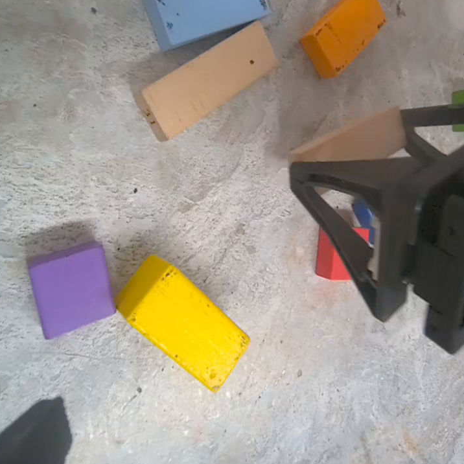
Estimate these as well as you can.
Q1. Which way could the red cube near (328, 269) slide in the image and risk hitting the yellow brick near (169, 310), left or right?
A1. Left

Q2. Suppose a robot must pull the purple cube near (69, 275), not push it, so it lines up with the image centre. Which side of the purple cube near (69, 275) should the gripper hold, left or right?
A2. Right

Q3. If the purple cube near (69, 275) were pushed directly toward the centre of the photo, which way would it move in the image, right or left?
A3. Right

Q4. If the picture were mirrored top-to-bottom, would the purple cube near (69, 275) then sit nearer the top edge than the orange brick near (333, 43)?
A4. Yes

Q5. Suppose the red cube near (328, 269) is dragged straight away from the light-blue brick near (199, 2). Which way does it move in the camera's view, left or right?
A5. Right

Q6. If this photo were mirrored by mistake, on which side of the orange brick near (333, 43) would the yellow brick near (169, 310) appear, left or right?
A6. Right

